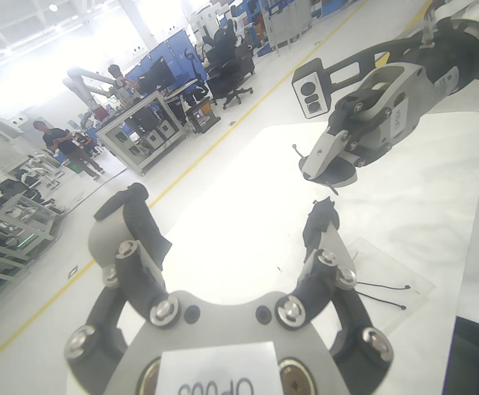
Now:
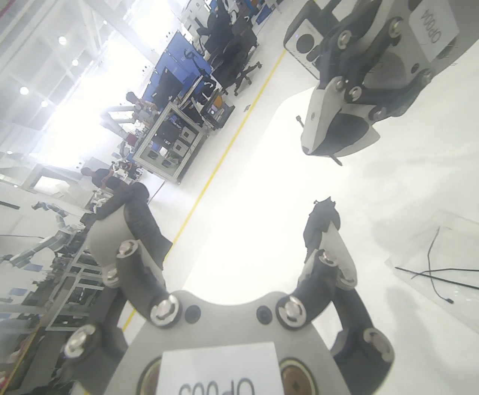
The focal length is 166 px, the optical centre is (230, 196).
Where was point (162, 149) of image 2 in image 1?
[134, 134]
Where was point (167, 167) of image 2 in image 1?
[135, 155]
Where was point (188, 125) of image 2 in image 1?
[170, 120]
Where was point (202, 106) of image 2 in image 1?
[189, 107]
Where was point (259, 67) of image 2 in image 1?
[250, 92]
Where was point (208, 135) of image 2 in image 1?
[188, 136]
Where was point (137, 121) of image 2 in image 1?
[113, 96]
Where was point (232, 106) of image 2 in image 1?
[218, 117]
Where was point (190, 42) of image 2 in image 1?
[192, 44]
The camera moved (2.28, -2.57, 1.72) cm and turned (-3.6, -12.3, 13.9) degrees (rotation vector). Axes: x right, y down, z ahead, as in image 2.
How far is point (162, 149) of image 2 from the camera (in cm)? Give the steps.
Same point in image 1: (134, 134)
Lens distortion: small
With the camera's turn undone = (134, 134) rotated by (3.6, 12.3, -13.9) degrees = (163, 148)
Shift in x = 163 - 162 = 1 px, too small to triangulate
Depth by eye ~ 334.4 cm
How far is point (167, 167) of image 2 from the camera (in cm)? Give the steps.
Same point in image 1: (135, 155)
Lens distortion: small
With the camera's turn undone = (135, 155) rotated by (3.6, 12.3, -13.9) degrees = (169, 166)
Shift in x = 169 - 167 = 2 px, too small to triangulate
Depth by eye ~ 322.5 cm
